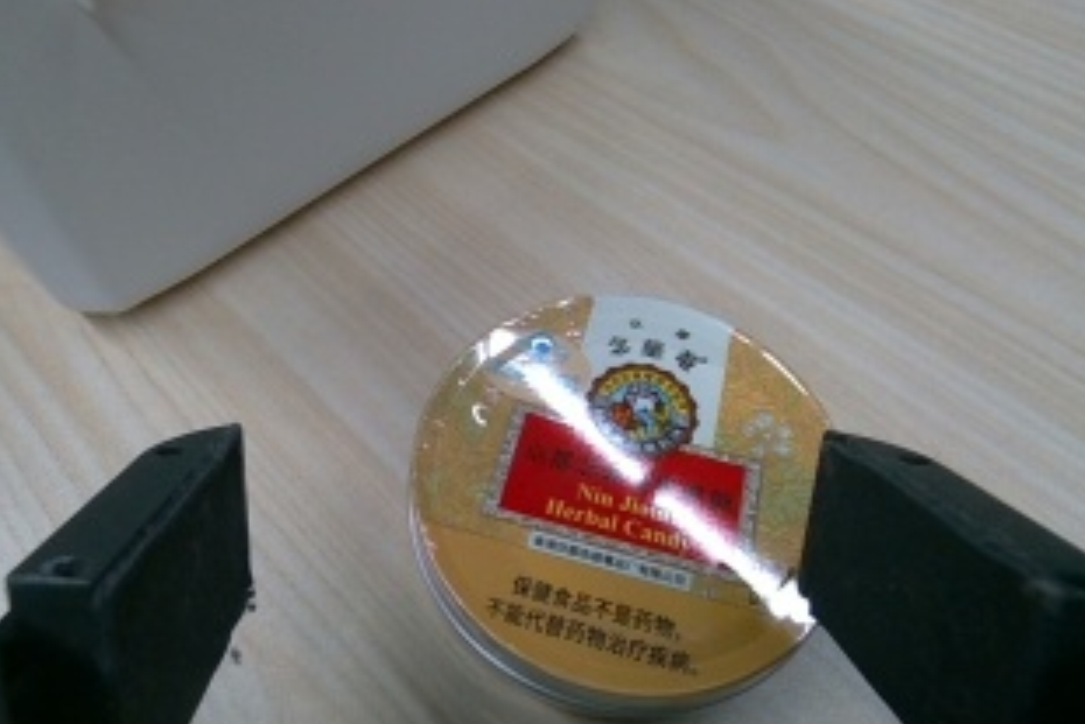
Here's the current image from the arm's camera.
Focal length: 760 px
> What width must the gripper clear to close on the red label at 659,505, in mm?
around 14 millimeters
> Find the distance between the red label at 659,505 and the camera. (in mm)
around 119 millimeters
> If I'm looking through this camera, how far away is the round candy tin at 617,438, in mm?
around 125 millimeters
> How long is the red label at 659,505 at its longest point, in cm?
around 3.8 centimeters
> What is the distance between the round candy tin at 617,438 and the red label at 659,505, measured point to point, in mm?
around 13 millimeters
